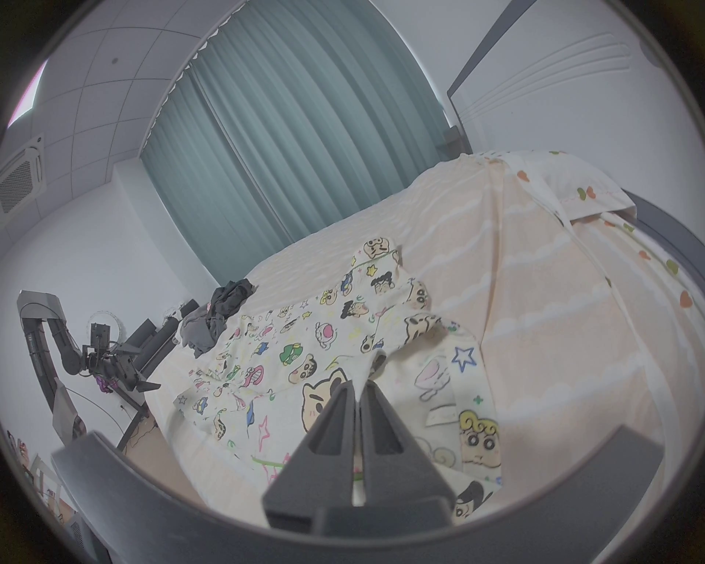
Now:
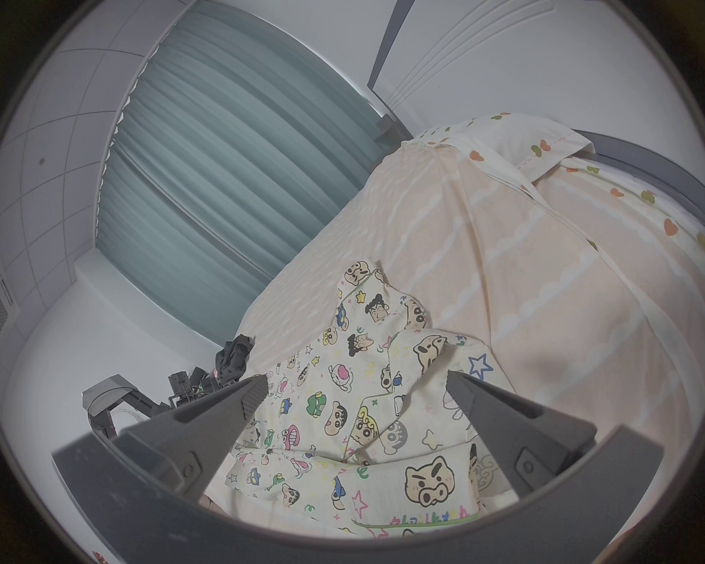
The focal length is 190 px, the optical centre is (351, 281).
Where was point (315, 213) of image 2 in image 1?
[356, 197]
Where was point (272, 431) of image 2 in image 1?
[239, 367]
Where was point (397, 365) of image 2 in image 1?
[383, 332]
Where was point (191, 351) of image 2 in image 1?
[193, 282]
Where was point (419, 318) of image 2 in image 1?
[419, 299]
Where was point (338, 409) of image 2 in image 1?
[310, 361]
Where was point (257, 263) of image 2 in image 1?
[285, 224]
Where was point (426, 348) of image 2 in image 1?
[418, 321]
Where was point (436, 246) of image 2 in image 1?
[459, 242]
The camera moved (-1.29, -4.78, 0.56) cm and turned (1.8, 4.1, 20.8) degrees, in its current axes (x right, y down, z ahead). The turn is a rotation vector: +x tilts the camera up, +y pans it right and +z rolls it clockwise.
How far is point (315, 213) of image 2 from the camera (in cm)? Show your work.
Same point in image 1: (356, 197)
Lens distortion: small
Without the rotation = (356, 197) rotated by (-1.8, -4.1, -20.8) degrees = (314, 210)
Shift in y = 210 - 213 = -3 px, too small to triangulate
Depth by eye ≈ 153.7 cm
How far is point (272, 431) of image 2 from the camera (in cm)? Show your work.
Same point in image 1: (239, 367)
Lens distortion: too large to triangulate
Depth by eye ≈ 33.0 cm
